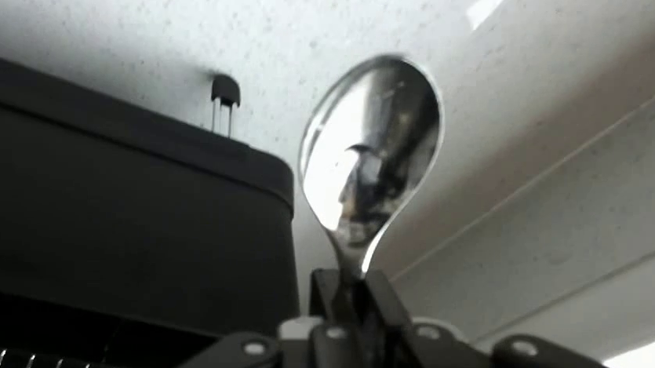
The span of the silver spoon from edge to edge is four centimetres.
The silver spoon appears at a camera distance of seventeen centimetres.
